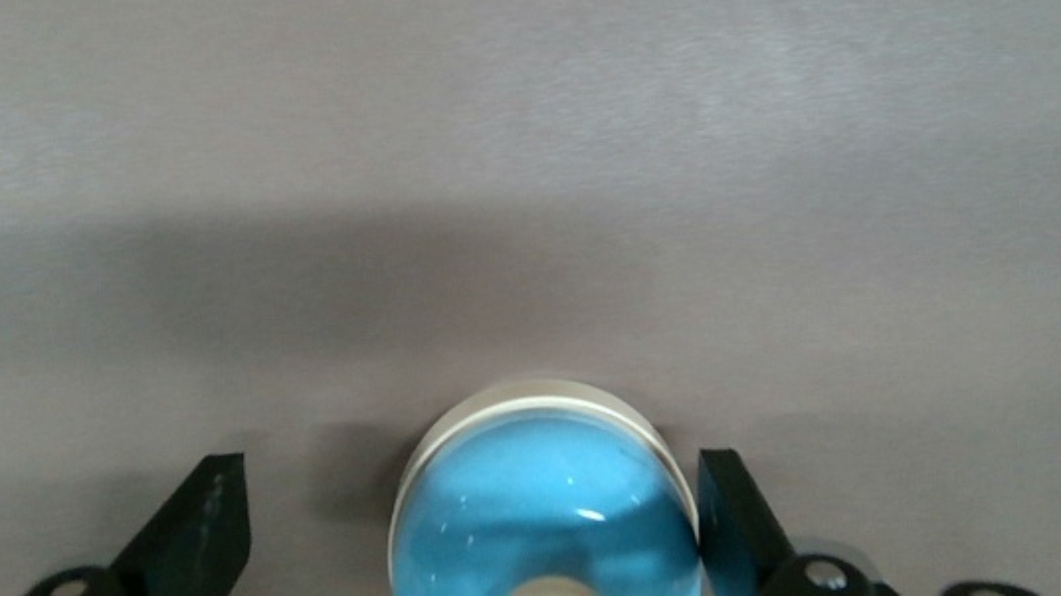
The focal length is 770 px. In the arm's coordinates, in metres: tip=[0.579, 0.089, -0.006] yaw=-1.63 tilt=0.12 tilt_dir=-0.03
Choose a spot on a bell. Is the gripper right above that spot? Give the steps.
Bell: at (545, 533)
Spot straight below the gripper: (472, 466)
Gap right in the image ≈ 0.015 m
Gap up in the image ≈ 0.003 m
Image right, in the arm's axes = (cos(yaw), sin(yaw)) = (cos(-1.63), sin(-1.63)) = (-0.059, -0.998)
Image up, in the arm's axes = (-sin(yaw), cos(yaw)) = (0.998, -0.059)
Move = gap right × image right + gap up × image up = 0.015 × (-0.059, -0.998) + 0.003 × (0.998, -0.059) = (0.002, -0.015) m
Goal = tip + move = (0.579, 0.089) + (0.002, -0.015) = (0.581, 0.074) m
Length of the move = √(0.002² + (-0.015)²) = 0.015 m
Lined up (within 0.02 m)? 0.015 < 0.02, so yes
